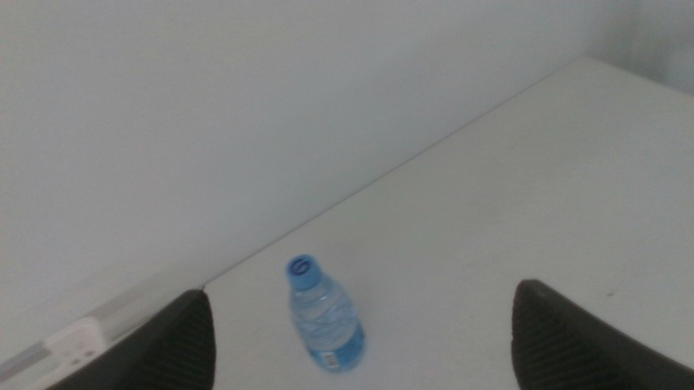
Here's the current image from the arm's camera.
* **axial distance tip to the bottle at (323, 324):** 0.308 m
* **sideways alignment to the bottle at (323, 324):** left 0.027 m
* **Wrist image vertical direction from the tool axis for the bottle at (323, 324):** down
